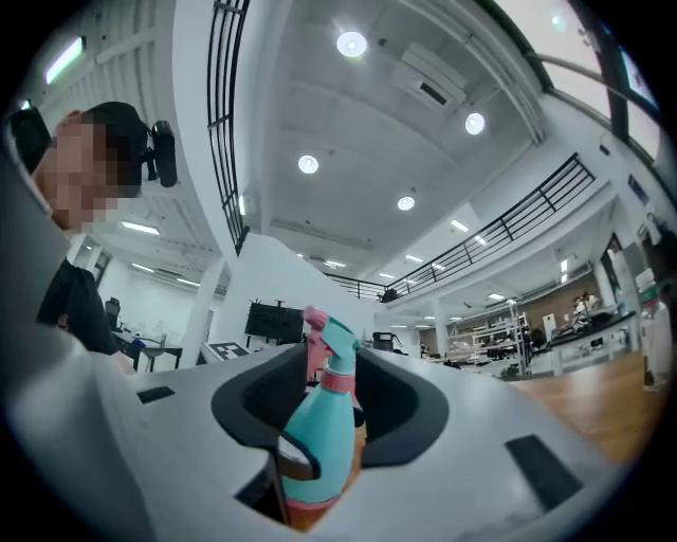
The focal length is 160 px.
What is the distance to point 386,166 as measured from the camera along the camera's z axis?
3.491m

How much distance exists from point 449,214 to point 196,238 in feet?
21.007

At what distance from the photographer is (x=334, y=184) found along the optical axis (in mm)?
4003

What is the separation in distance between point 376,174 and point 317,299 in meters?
3.409

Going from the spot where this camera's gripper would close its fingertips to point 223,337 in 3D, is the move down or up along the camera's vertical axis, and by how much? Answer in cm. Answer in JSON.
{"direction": "down", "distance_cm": 123.4}

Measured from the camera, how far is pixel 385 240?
5379mm

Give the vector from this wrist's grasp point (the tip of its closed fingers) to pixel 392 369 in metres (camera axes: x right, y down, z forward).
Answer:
(0.035, -0.004, -0.039)

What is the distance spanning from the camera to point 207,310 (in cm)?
214.8

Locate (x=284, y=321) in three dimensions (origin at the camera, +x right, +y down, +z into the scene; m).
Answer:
(-0.962, 0.992, 2.874)

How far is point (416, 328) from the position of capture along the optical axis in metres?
4.902

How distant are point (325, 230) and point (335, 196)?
129.0 cm

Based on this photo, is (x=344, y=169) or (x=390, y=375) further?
(x=344, y=169)

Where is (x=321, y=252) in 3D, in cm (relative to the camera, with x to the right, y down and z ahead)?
(-53.4, -63.8, 612.4)

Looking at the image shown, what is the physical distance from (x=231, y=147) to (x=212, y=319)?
3.567 m

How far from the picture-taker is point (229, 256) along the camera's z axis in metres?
2.933

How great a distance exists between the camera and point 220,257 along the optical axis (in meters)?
2.663

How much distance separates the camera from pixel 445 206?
404.2 cm

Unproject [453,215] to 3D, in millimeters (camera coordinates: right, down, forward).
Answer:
(3558, -1610, 4032)

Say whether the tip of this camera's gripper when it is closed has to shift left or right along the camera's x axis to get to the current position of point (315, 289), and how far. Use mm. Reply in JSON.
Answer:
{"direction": "left", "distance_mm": 428}

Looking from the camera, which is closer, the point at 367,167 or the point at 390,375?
the point at 390,375

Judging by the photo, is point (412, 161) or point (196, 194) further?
point (412, 161)

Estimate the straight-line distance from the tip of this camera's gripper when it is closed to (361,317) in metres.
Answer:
3.762

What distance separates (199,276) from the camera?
11.726 ft

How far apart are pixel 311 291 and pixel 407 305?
278.1 centimetres

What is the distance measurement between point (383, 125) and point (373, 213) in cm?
237.2

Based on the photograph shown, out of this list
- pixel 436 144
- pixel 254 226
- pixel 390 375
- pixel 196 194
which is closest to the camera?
pixel 390 375

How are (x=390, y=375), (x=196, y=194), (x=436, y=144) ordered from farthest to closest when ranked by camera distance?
(x=436, y=144) → (x=196, y=194) → (x=390, y=375)
